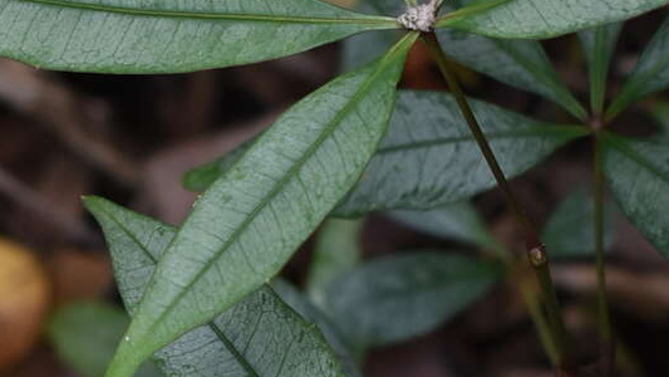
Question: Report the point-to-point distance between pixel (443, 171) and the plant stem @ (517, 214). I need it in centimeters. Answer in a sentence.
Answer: It's about 2.5 cm.

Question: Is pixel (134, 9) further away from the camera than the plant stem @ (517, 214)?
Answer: no

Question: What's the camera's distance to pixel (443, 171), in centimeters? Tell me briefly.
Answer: Around 31.9 cm.

